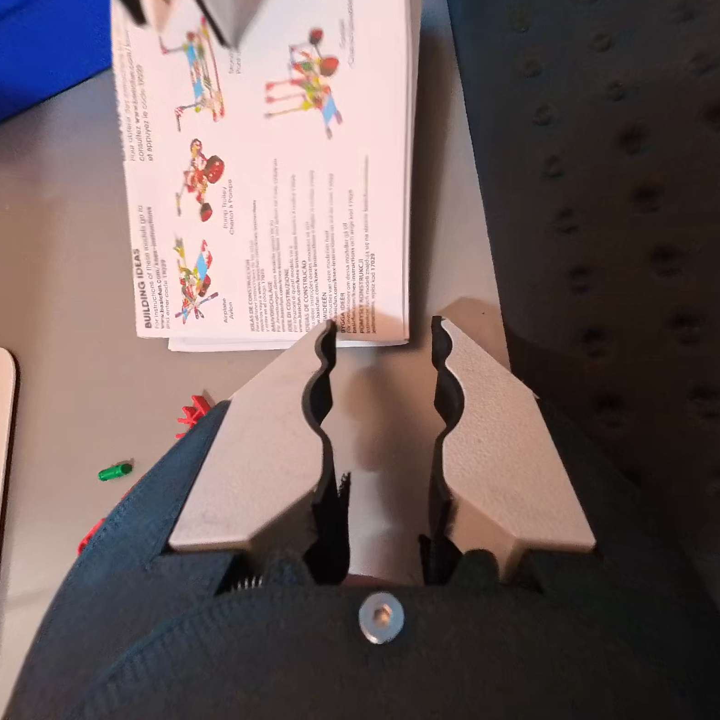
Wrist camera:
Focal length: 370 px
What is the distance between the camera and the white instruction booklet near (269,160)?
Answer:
Approx. 157 mm
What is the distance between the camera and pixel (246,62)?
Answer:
Approx. 155 mm
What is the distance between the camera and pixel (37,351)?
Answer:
Approx. 261 mm
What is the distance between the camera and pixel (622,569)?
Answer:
Approx. 55 mm
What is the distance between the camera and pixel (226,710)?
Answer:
Approx. 43 mm
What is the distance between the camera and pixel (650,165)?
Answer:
Approx. 112 mm
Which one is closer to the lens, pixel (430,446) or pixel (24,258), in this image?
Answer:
Pixel (430,446)
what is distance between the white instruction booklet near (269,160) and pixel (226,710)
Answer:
Approx. 169 mm
